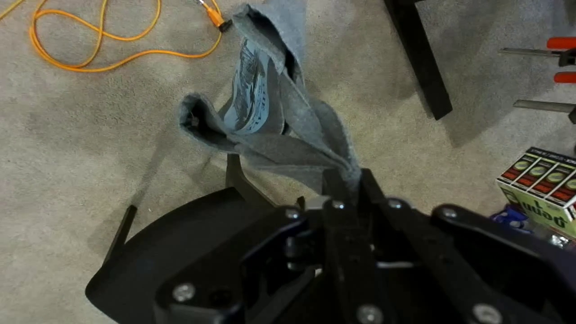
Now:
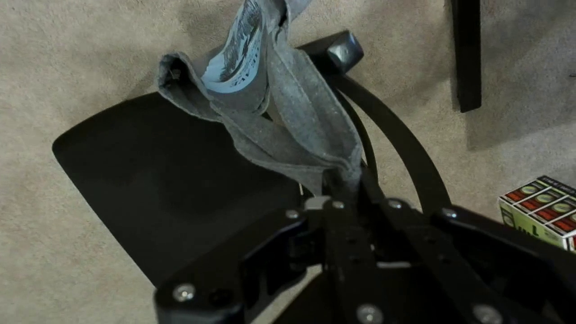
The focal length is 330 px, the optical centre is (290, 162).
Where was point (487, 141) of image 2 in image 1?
[468, 135]
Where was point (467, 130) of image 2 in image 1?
[447, 131]
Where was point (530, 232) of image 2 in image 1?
[533, 206]
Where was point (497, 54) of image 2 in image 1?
[452, 57]
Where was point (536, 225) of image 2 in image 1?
[537, 200]
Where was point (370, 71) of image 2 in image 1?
[342, 109]
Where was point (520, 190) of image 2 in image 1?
[513, 167]
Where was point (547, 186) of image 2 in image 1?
[537, 157]
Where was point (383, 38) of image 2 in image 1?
[344, 78]
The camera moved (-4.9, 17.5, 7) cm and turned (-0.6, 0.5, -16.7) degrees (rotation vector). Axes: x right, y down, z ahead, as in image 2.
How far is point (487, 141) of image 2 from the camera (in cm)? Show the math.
Same point in image 1: (468, 135)
Lens distortion: small
Corrected for the turn = (468, 135) rotated by (0.6, -0.5, 16.7) degrees = (465, 183)
Shift in y = 183 - 141 = 42 px
Pixels from centre = 183 - 162 = 21 px
Depth = (focal length * move down - pixels from centre * move ahead) / shift = (330 * 17.5 - 21 * 7) / 42 = (5775 - 147) / 42 = 5628 / 42 = 134.0 cm
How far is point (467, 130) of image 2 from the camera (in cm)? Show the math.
Same point in image 1: (447, 131)
Lens distortion: small
Corrected for the turn = (447, 131) rotated by (0.6, -0.5, 16.7) degrees = (446, 174)
Shift in y = 174 - 130 = 44 px
Pixels from centre = 174 - 162 = 12 px
Depth = (focal length * move down - pixels from centre * move ahead) / shift = (330 * 17.5 - 12 * 7) / 44 = (5775 - 84) / 44 = 5691 / 44 = 129.3 cm
